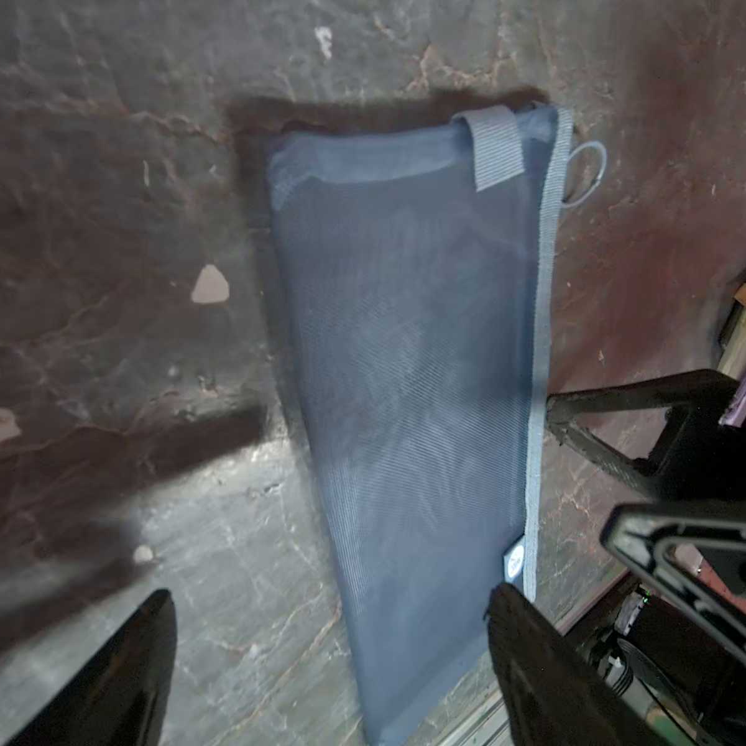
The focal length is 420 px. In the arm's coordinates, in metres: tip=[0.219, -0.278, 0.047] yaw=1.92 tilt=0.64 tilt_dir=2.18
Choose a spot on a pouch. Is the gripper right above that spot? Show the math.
Pouch: at (413, 362)
Spot straight below the gripper: (264, 523)
Gap right in the picture ≈ 0.058 m
Gap up in the picture ≈ 0.035 m
Picture right, in the arm's axes = (cos(yaw), sin(yaw)) = (cos(1.92), sin(1.92)) = (-0.342, 0.940)
Picture up, in the arm's axes = (-sin(yaw), cos(yaw)) = (-0.940, -0.342)
Move = gap right * picture right + gap up * picture up = 0.058 * (-0.342, 0.940) + 0.035 * (-0.940, -0.342) = (-0.053, 0.043) m
Target = tip + move = (0.219, -0.278) + (-0.053, 0.043) = (0.166, -0.235) m
Distance to move = sqrt((-0.053)^2 + 0.043^2) = 0.068 m
Lined up (within 0.02 m)? 0.068 >= 0.02, so no
